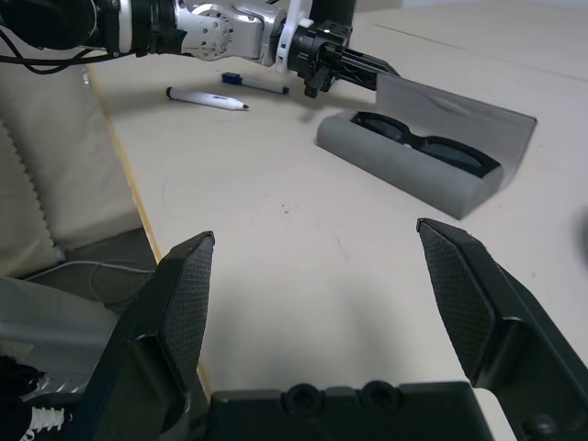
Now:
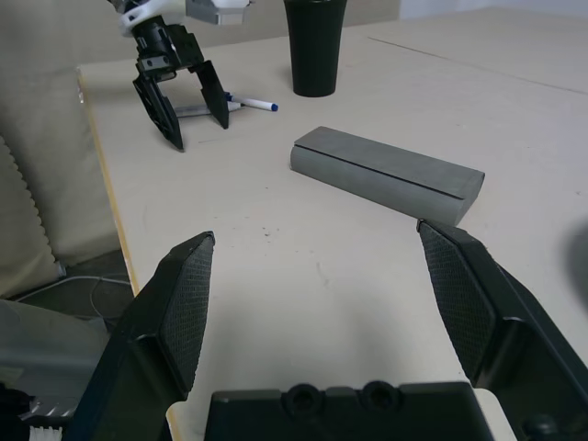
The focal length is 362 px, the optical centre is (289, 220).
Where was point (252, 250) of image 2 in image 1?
[272, 226]
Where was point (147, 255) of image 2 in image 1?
[167, 230]
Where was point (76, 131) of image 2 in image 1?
[76, 114]
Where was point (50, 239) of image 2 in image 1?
[48, 223]
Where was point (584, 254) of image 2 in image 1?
out of view
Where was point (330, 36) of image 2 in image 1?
[343, 19]
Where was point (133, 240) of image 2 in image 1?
[152, 215]
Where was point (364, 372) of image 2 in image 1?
[389, 343]
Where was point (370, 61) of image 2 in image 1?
[379, 47]
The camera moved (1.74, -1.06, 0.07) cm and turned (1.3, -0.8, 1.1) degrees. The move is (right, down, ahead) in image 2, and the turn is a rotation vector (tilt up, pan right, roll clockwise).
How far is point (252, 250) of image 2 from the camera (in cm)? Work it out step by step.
Match in image 1: (272, 226)
Lens distortion: small
With the camera's turn undone = (272, 226) rotated by (-1.3, 0.8, -1.1) degrees = (277, 234)
Disparity in x = 277 - 252 = 25 px
Pixels from centre = 277 - 289 = -12 px
Depth = (focal length * move right - pixels from centre * move ahead) / disparity = (362 * 1.74 - (-12) * 0.07) / 25 = (629.88 - (-0.84)) / 25 = 630.72 / 25 = 25.2 cm
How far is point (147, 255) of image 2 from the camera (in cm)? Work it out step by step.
Match in image 1: (167, 230)
Lens distortion: small
With the camera's turn undone = (167, 230) rotated by (-1.3, 0.8, -1.1) degrees = (173, 240)
Disparity in x = 173 - 147 = 26 px
Pixels from centre = 173 - 289 = -116 px
Depth = (focal length * move right - pixels from centre * move ahead) / disparity = (362 * 1.74 - (-116) * 0.07) / 26 = (629.88 - (-8.12)) / 26 = 638 / 26 = 24.5 cm
